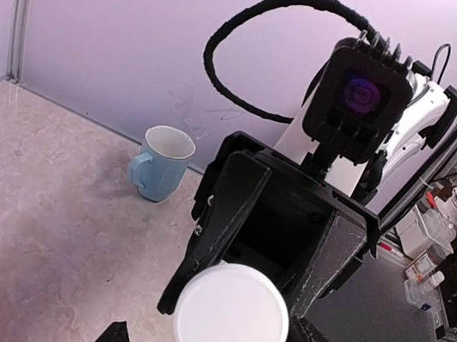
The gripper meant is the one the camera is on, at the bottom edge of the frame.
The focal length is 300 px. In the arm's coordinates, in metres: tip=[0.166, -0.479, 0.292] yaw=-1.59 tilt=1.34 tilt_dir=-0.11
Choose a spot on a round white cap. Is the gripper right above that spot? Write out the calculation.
Round white cap: at (231, 314)
Going straight down, the gripper lands at: (209, 335)
Error right in the picture ≈ -0.008 m (measured in the arm's xy plane; from this camera angle, the point appears right of the landing spot)
Error up in the picture ≈ -0.007 m (measured in the arm's xy plane; from this camera angle, the point appears above the landing spot)
Picture right, in the arm's axes = (cos(yaw), sin(yaw)) = (cos(-1.59), sin(-1.59)) = (-0.019, -1.000)
Picture up, in the arm's axes = (-sin(yaw), cos(yaw)) = (1.000, -0.019)
Move = error right × picture right + error up × picture up = -0.008 × (-0.019, -1.000) + (-0.007) × (1.000, -0.019) = (-0.007, 0.008) m
Goal = tip + move = (0.166, -0.479) + (-0.007, 0.008) = (0.159, -0.471) m
Length of the move = √((-0.007)² + 0.008²) = 0.011 m
Lined up (within 0.02 m)? 0.011 < 0.02, so yes
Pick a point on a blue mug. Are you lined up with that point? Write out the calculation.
Blue mug: at (156, 171)
Going straight down, the gripper lands at: (209, 335)
Error right in the picture ≈ -0.005 m
Error up in the picture ≈ 0.328 m
Picture right, in the arm's axes = (cos(yaw), sin(yaw)) = (cos(-1.59), sin(-1.59)) = (-0.019, -1.000)
Picture up, in the arm's axes = (-sin(yaw), cos(yaw)) = (1.000, -0.019)
Move = error right × picture right + error up × picture up = -0.005 × (-0.019, -1.000) + 0.328 × (1.000, -0.019) = (0.328, -0.001) m
Goal = tip + move = (0.166, -0.479) + (0.328, -0.001) = (0.494, -0.480) m
Length of the move = √(0.328² + (-0.001)²) = 0.328 m
Lined up (within 0.02 m)? 0.328 ≥ 0.02, so no
